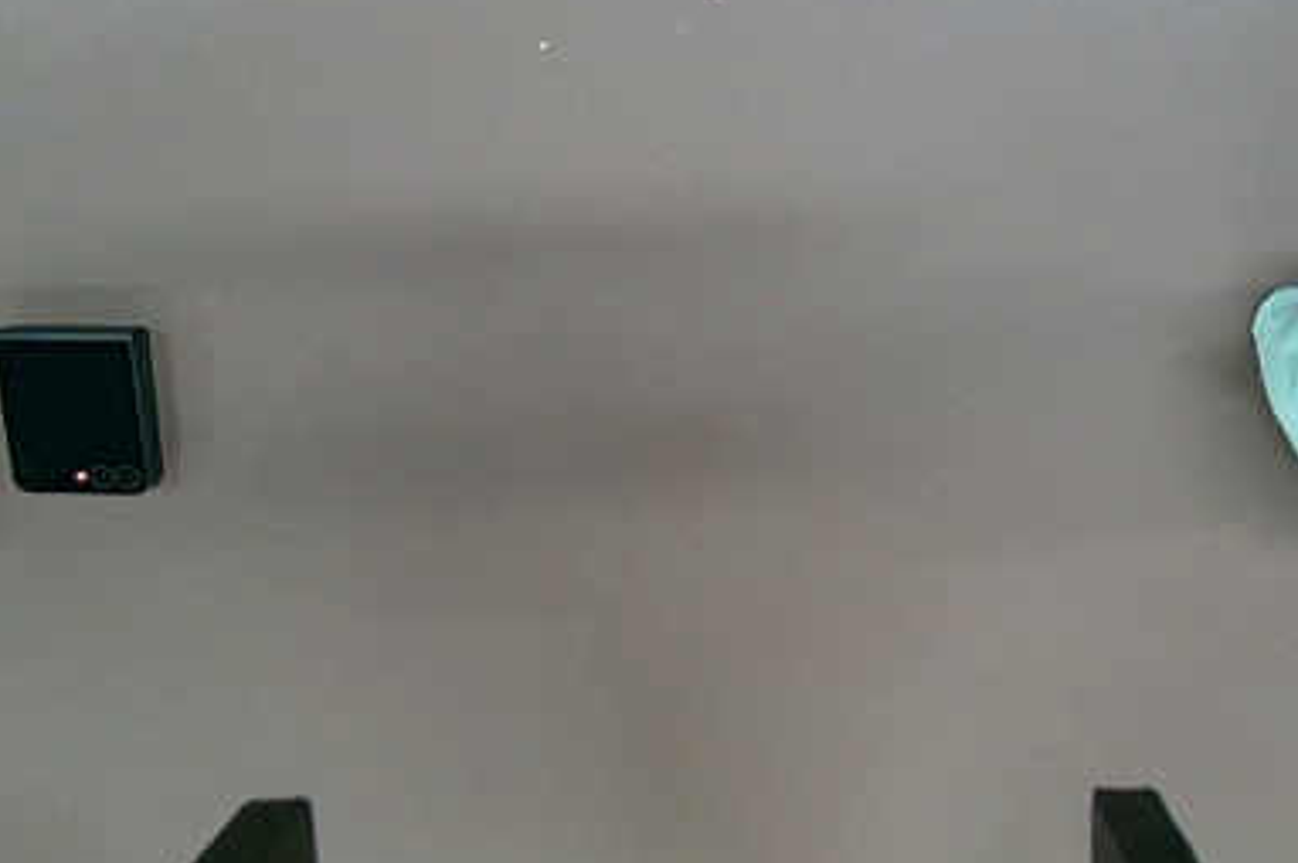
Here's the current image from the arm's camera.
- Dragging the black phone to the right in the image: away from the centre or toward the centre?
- toward the centre
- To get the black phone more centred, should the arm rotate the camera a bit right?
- no
